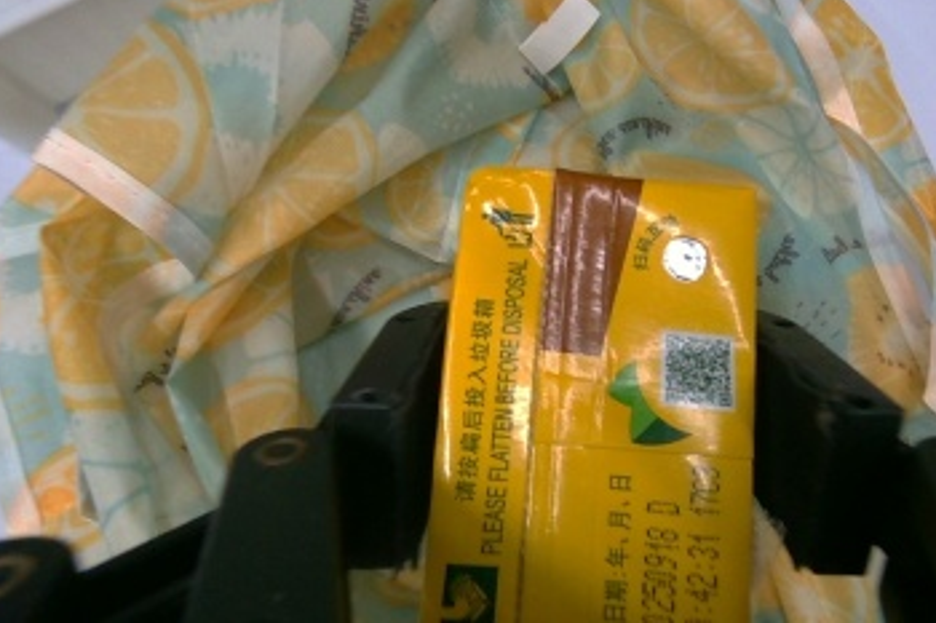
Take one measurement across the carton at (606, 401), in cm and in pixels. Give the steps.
Actual size ~ 3.6 cm
Edges: (441, 393), (751, 409)
Size in pixels = sqrt((751 - 441)**2 + (409 - 393)**2) = 310 px
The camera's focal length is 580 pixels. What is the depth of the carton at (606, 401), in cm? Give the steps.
Depth = focal length * actual size / size in pixels = 580 * 3.6 / 310 = 6.7 cm
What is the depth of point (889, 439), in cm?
6.6
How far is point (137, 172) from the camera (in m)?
0.110
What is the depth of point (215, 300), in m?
0.129
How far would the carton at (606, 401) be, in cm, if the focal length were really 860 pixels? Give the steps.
Depth = focal length * actual size / size in pixels = 860 * 3.6 / 310 = 10.0 cm
